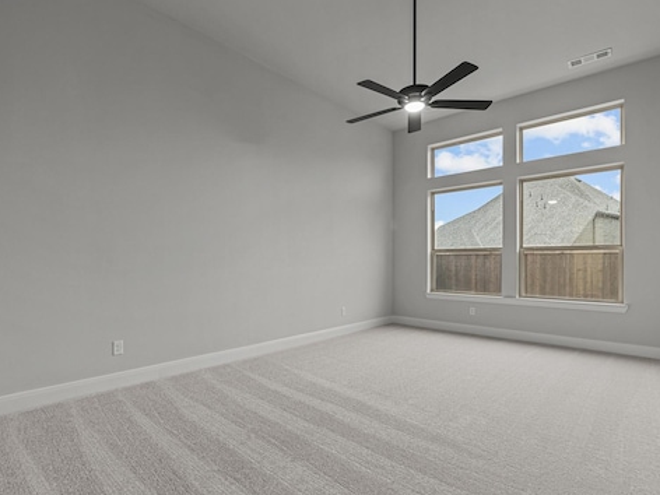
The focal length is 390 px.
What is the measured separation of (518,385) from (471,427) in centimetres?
112

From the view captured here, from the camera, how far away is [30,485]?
65.2 inches

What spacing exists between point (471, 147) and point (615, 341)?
10.0 feet

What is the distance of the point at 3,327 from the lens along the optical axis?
8.09 feet

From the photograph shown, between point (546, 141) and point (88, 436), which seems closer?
point (88, 436)

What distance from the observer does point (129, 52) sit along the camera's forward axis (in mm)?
3263

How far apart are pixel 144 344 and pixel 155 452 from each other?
55.8 inches

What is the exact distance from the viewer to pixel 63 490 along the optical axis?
1.64 m

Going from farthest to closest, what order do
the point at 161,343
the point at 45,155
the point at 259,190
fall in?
1. the point at 259,190
2. the point at 161,343
3. the point at 45,155

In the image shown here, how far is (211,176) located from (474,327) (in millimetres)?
4159

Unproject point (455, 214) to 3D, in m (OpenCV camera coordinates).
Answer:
(1.85, -0.48, 6.10)

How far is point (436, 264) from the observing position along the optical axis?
20.6 ft

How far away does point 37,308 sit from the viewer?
2.63 m

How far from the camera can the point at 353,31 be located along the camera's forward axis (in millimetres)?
3936

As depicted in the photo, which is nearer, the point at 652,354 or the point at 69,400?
the point at 69,400

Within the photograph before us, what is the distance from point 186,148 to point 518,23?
331 centimetres

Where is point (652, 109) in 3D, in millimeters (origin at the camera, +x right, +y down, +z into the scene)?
(3424, -1467, 4598)

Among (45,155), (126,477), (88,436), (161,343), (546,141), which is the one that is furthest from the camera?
(546,141)

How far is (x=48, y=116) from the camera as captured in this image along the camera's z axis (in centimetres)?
275

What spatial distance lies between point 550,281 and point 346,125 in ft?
11.3

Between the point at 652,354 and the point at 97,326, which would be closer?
the point at 97,326

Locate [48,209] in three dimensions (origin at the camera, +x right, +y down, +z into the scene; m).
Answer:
(-2.12, -0.29, 2.71)

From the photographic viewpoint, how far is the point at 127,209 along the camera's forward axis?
3.18 m
